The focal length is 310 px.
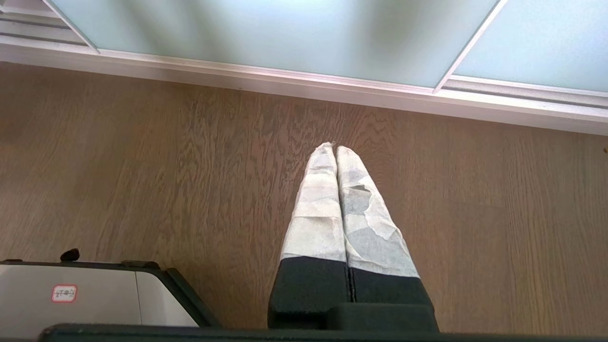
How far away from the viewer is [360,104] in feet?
2.580

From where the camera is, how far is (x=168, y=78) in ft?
2.604

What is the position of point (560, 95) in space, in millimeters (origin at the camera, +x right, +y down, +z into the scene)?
(584, -177, 696)

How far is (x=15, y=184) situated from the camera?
28.68 inches

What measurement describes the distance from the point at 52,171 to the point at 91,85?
0.794ft

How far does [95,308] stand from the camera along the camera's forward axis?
41.9 centimetres

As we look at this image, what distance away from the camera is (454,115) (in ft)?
2.528

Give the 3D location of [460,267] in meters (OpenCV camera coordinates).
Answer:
(0.350, 0.216, 0.690)

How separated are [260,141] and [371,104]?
296 mm

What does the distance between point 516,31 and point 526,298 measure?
0.564m

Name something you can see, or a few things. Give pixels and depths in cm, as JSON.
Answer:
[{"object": "wooden floor", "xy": [143, 166], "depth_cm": 74.3}]

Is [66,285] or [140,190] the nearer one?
[66,285]

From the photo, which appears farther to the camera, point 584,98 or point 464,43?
point 584,98

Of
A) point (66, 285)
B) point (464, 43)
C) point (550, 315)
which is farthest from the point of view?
point (550, 315)

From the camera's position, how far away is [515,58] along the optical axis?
576 millimetres

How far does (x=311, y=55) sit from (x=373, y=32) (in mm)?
141

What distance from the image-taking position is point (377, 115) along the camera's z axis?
0.780 metres

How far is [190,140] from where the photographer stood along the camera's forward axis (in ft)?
2.500
